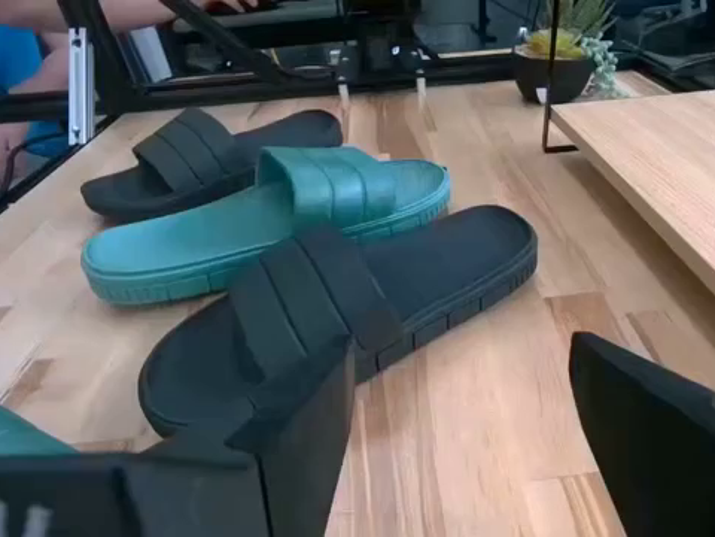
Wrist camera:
**How far are the pincers' tips from the black slide at column 338, row 305? Measure in centimeters. Answer in a sentence.**
The black slide at column 338, row 305 lies roughly 13.5 cm from the fingertips.

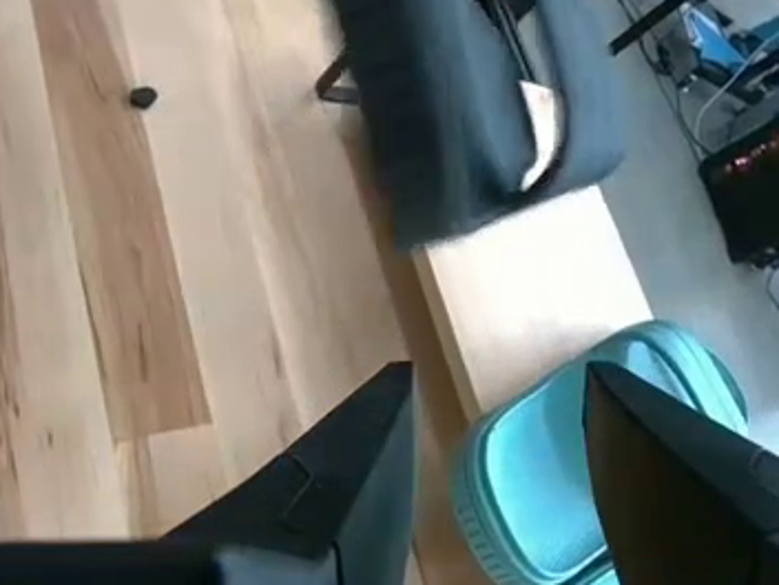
**How far are the pincers' tips from the teal slides at column 543, row 470? Measure in centimeters. Answer in a sentence.**
The teal slides at column 543, row 470 lie roughly 23.2 cm from the fingertips.

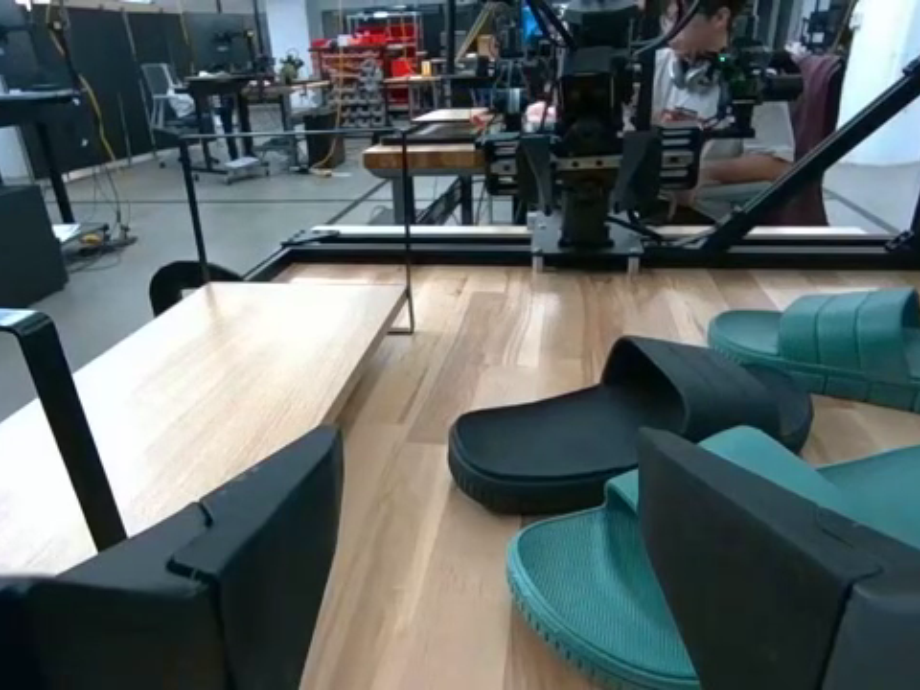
**How far are the pincers' tips from the shelf board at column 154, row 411? Measure in centimeters. Answer in a sentence.**
The shelf board lies roughly 34.8 cm from the fingertips.

